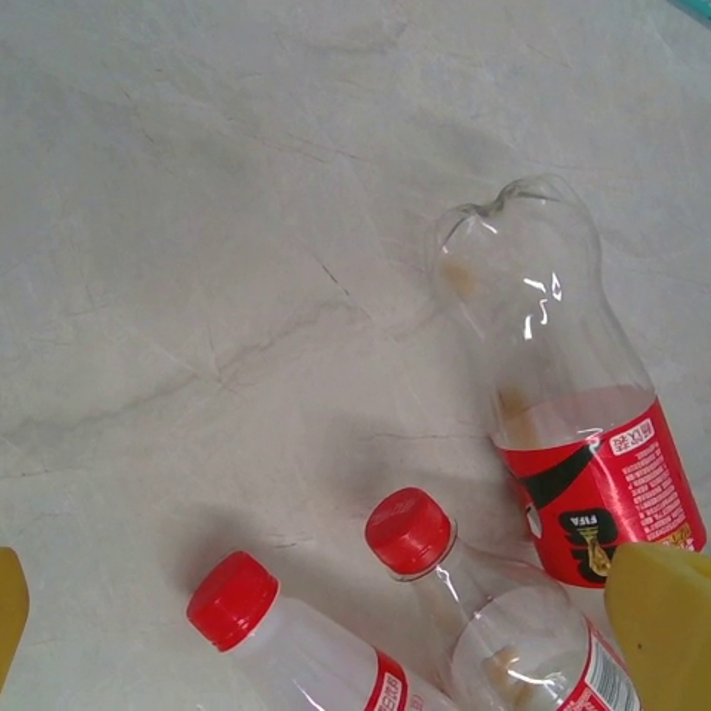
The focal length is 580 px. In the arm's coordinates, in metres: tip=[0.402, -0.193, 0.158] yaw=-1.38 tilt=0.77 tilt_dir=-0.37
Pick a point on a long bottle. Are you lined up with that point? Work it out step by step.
Long bottle: at (579, 433)
Going straight down, the gripper lands at: (142, 511)
Offset right in the picture ≈ 0.154 m
Offset up in the picture ≈ 0.028 m
Picture right, in the arm's axes = (cos(yaw), sin(yaw)) = (cos(-1.38), sin(-1.38)) = (0.190, -0.982)
Picture up, in the arm's axes = (-sin(yaw), cos(yaw)) = (0.982, 0.190)
Move = offset right × picture right + offset up × picture up = 0.154 × (0.190, -0.982) + 0.028 × (0.982, 0.190) = (0.057, -0.146) m
New position = tip + move = (0.402, -0.193) + (0.057, -0.146) = (0.459, -0.339) m
Length of the move = √(0.057² + (-0.146)²) = 0.157 m
Lined up (within 0.02 m)? 0.157 ≥ 0.02, so no
